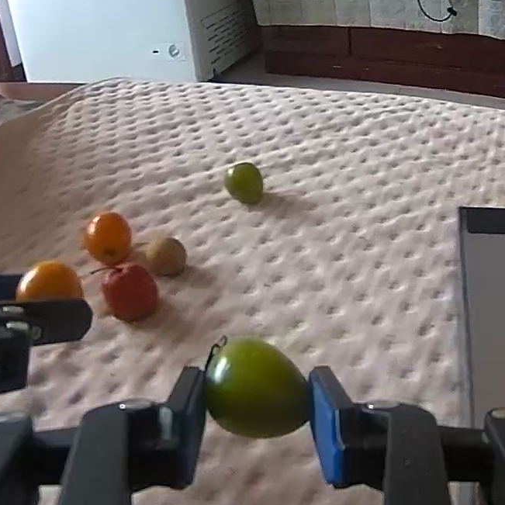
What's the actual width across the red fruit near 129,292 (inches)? 1.1 inches
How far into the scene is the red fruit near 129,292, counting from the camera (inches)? 12.0 inches
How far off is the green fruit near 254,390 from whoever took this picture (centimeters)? 13.1 centimeters
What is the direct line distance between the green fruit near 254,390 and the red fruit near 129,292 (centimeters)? 18.6 centimeters
